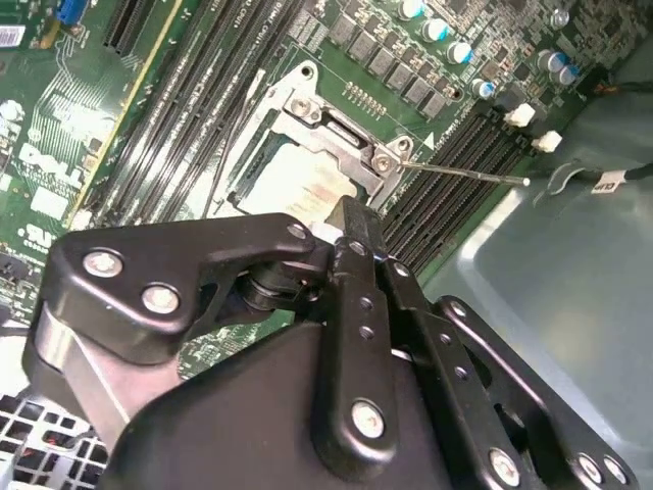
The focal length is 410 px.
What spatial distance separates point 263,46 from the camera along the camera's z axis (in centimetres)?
16.9

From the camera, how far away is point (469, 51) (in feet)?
0.56

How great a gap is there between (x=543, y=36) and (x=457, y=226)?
0.10 meters

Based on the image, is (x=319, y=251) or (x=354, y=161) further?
(x=354, y=161)

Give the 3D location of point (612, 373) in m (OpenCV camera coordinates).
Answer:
(0.097, 0.044, 0.135)

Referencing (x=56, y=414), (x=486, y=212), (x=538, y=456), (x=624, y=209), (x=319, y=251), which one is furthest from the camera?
(x=56, y=414)

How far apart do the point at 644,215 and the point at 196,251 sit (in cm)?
16.4

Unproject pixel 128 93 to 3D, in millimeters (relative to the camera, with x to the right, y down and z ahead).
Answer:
(-84, -64, 172)

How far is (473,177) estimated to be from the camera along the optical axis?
8.01 inches

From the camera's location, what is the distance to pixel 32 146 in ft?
0.58

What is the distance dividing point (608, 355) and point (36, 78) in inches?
9.62

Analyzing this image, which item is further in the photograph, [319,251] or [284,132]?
[284,132]

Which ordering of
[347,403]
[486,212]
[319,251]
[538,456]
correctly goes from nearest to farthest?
1. [347,403]
2. [538,456]
3. [319,251]
4. [486,212]

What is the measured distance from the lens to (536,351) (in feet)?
0.53

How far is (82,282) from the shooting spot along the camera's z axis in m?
0.06

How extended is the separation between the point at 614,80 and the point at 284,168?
0.16m

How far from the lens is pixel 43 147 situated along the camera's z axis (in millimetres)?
178

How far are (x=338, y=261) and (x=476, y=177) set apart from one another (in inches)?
4.82

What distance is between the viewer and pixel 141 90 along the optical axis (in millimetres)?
148

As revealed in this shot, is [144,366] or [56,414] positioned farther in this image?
[56,414]

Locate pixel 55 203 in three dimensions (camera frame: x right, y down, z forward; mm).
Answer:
(-128, -19, 190)

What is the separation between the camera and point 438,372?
0.08 metres

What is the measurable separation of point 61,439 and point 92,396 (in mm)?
237
